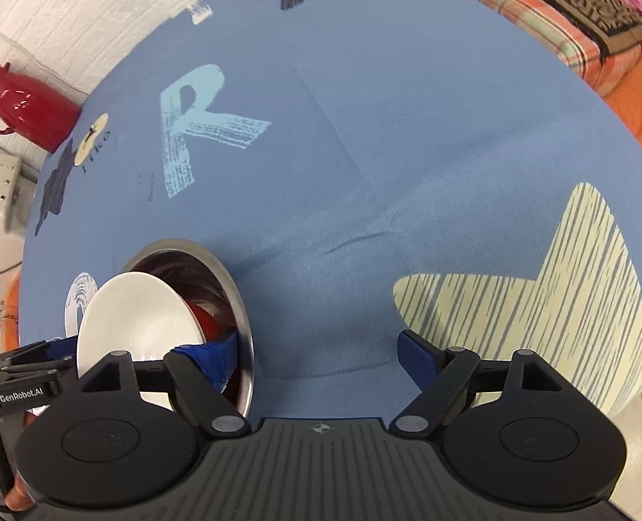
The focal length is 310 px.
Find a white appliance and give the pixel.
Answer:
[0, 185]

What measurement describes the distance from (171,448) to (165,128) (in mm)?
351

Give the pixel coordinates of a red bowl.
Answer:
(206, 320)

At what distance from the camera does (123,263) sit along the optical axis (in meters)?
0.27

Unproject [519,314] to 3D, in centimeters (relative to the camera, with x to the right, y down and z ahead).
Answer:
(10.6, 2.9, 14.1)

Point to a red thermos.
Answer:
(25, 106)

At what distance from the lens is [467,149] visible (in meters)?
0.17

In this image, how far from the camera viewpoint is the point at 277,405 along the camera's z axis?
176 mm

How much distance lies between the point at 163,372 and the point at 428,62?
0.26 meters

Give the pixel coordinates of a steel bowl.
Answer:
(235,294)

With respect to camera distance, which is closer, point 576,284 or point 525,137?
point 576,284

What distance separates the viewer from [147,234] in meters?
0.26

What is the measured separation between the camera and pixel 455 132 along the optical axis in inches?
7.05

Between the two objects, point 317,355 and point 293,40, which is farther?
point 293,40

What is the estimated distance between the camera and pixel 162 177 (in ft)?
0.91

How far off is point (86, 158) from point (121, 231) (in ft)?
0.84

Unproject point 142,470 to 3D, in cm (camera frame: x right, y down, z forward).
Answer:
(-3.1, 3.7, 3.8)

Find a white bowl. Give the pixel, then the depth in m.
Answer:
[134,320], 0.159 m

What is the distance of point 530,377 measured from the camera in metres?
0.07

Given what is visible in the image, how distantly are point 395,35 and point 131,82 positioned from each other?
0.47m

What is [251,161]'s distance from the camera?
9.21 inches

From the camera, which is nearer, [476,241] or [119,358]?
[119,358]
